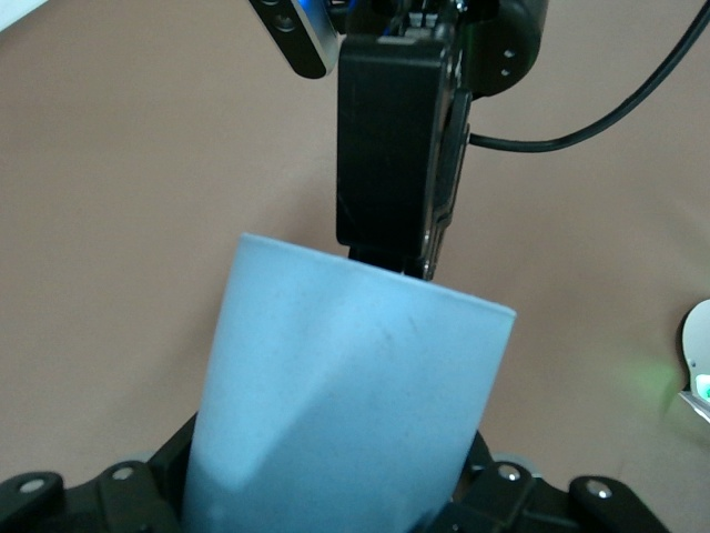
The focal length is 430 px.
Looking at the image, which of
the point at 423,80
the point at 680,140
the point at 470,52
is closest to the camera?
the point at 423,80

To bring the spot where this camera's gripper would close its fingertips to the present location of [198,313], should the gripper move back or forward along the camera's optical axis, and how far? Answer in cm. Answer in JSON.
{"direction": "forward", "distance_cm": 33.8}

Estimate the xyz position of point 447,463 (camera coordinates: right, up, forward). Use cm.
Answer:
(2.2, -4.7, 10.5)

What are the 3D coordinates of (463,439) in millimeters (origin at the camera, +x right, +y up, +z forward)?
(26, -42, 108)

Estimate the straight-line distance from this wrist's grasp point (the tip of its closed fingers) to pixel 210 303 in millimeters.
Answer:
381

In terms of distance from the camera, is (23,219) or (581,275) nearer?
(23,219)

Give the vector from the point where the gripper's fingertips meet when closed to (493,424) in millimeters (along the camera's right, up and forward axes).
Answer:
(185, -137, 392)

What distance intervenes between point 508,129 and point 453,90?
0.53 meters

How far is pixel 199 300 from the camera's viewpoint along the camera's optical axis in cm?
50.5

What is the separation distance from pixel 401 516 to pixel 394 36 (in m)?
0.16

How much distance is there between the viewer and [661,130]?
0.70m

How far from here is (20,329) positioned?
46.1cm

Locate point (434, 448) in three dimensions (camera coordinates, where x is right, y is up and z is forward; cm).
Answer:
(1.8, -4.2, 10.1)

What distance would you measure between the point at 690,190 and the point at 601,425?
41.4 cm

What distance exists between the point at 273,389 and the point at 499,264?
0.55 meters

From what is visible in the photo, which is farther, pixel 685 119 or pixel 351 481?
pixel 685 119

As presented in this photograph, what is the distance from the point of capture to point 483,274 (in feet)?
1.93

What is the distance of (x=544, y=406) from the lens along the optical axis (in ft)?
1.89

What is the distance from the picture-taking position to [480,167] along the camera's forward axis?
2.023 ft

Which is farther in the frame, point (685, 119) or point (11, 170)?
point (685, 119)

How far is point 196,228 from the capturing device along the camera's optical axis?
0.52 metres

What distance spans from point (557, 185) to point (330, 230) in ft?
1.16

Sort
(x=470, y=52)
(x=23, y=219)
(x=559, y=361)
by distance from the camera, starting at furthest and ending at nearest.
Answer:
(x=559, y=361), (x=23, y=219), (x=470, y=52)

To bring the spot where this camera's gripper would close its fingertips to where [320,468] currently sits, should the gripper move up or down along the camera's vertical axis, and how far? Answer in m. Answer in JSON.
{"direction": "up", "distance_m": 0.019}

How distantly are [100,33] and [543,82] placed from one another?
623 mm

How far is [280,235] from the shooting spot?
0.54m

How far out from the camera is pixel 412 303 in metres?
0.09
